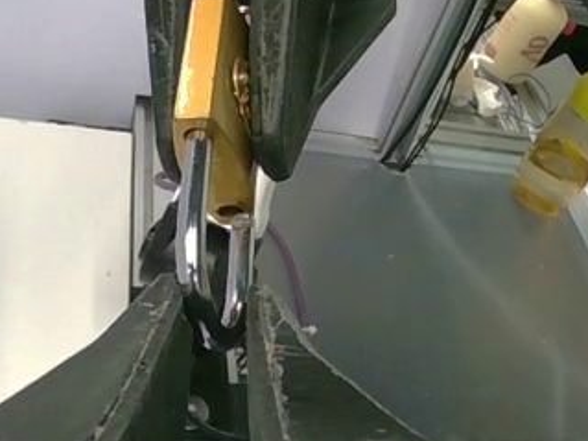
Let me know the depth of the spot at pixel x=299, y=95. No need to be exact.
16 cm
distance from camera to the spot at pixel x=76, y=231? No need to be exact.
72 cm
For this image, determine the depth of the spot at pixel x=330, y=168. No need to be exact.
88 cm
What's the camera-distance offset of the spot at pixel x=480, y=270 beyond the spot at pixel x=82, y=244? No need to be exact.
12 cm
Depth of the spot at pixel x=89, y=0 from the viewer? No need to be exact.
77 cm
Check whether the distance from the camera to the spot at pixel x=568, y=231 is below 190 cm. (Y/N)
Y
